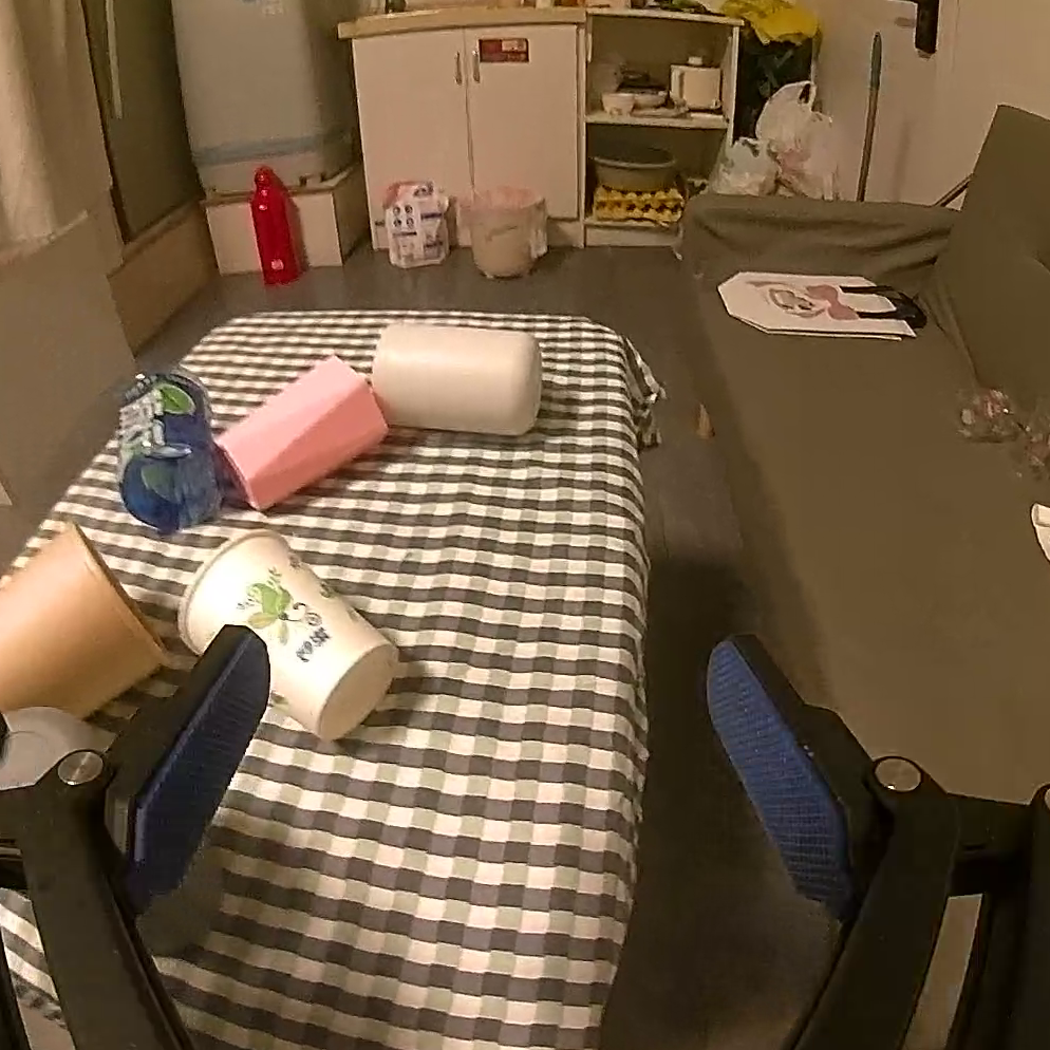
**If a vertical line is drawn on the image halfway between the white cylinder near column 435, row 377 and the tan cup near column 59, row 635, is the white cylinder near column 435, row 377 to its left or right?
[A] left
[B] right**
B

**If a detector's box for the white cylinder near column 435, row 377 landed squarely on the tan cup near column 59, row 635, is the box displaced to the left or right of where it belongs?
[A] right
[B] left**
B

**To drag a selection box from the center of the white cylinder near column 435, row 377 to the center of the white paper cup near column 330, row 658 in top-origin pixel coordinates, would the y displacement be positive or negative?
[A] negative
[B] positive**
B

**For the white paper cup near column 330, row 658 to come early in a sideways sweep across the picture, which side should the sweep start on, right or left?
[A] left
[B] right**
A

